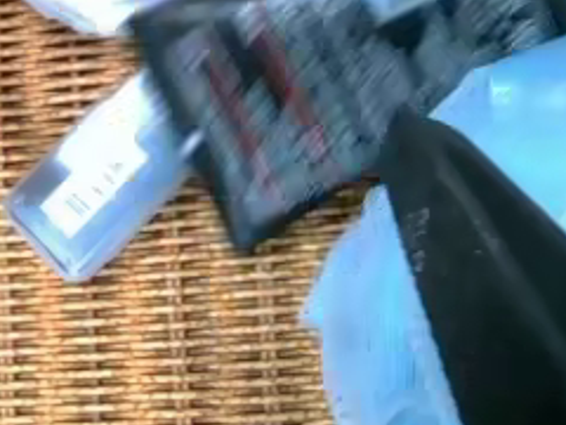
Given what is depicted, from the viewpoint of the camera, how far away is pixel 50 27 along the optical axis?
25.0cm

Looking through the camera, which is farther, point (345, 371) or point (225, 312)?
point (225, 312)

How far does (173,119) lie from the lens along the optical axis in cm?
22.5

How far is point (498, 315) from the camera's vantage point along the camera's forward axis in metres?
0.096

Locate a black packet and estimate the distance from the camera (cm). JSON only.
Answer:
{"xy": [371, 46], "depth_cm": 21.7}

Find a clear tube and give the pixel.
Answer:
(97, 185)

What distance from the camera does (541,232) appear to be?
0.099 meters

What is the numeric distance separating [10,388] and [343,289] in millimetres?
124

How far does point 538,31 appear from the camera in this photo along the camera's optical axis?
0.218 metres

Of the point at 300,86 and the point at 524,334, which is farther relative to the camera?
the point at 300,86

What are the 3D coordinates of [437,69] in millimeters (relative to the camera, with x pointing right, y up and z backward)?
(41, 39, -220)

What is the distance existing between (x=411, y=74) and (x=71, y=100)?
10.8cm

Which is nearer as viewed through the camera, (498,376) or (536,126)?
(498,376)

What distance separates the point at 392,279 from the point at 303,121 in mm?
73

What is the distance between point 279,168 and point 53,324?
0.088 m

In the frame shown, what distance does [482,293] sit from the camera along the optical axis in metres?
0.099

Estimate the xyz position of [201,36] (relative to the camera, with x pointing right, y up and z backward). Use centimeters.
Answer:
(-2.4, 5.0, -21.7)

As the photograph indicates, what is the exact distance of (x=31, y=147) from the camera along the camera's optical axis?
0.245m

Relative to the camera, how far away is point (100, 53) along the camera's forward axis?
0.249 meters
